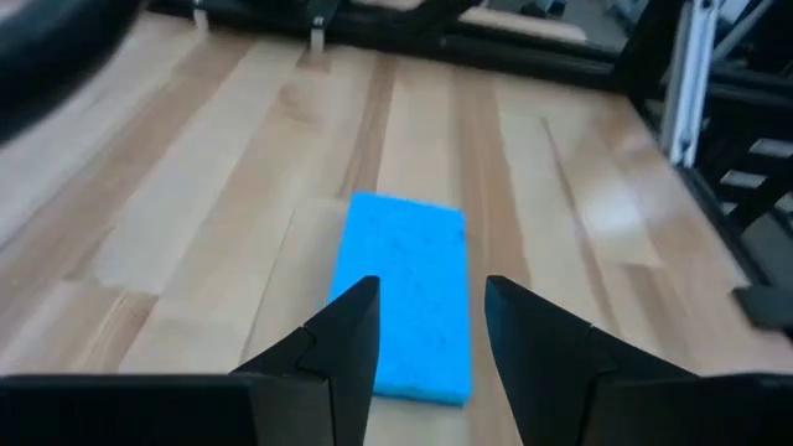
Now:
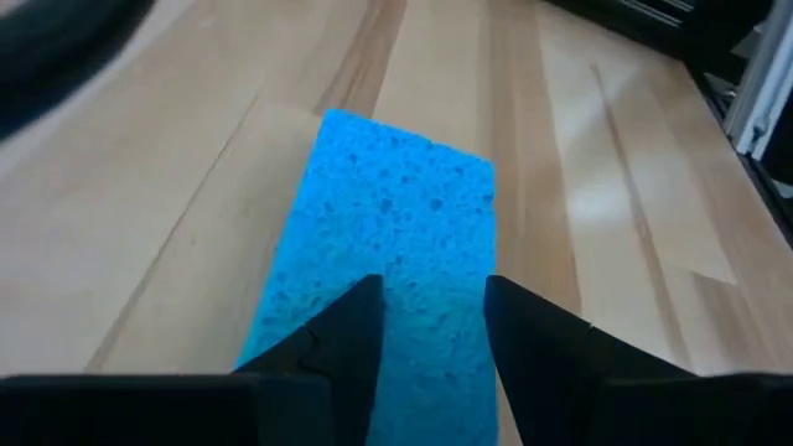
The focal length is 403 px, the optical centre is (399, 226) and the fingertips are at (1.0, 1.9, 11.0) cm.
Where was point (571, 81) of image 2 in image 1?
[526, 135]
